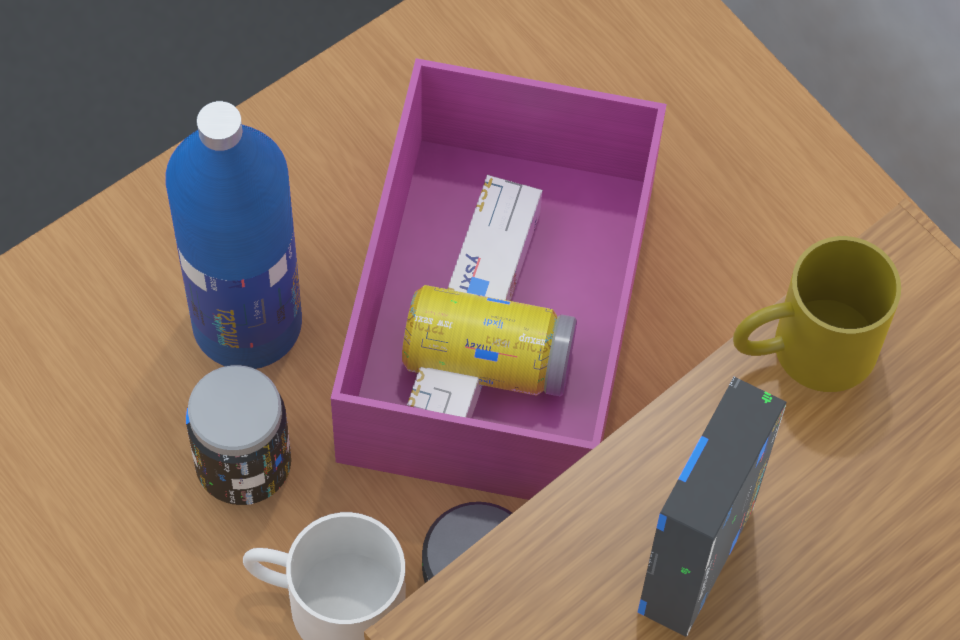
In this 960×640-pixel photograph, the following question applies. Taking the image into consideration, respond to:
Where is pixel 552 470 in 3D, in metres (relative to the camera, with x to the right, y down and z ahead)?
(0.054, 0.113, 1.899)

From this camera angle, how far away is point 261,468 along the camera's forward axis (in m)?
1.90

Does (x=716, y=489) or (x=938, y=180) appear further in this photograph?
(x=938, y=180)

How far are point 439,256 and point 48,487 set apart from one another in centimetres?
36.2

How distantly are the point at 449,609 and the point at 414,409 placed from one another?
0.27 metres

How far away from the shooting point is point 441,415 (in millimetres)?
1858

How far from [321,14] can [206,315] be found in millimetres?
1113

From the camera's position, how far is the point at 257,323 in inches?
76.15

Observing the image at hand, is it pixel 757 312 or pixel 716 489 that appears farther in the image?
pixel 757 312

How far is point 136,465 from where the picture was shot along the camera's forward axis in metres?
1.97

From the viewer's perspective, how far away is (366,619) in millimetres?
1829

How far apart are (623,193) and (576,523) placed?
49.5cm

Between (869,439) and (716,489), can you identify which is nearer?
(716,489)

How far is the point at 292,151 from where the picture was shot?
209.2 centimetres

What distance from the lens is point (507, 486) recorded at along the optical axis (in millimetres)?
1944

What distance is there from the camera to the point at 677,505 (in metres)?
1.47

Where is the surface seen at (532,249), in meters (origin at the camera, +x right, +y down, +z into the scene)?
(0.042, -0.057, 2.053)
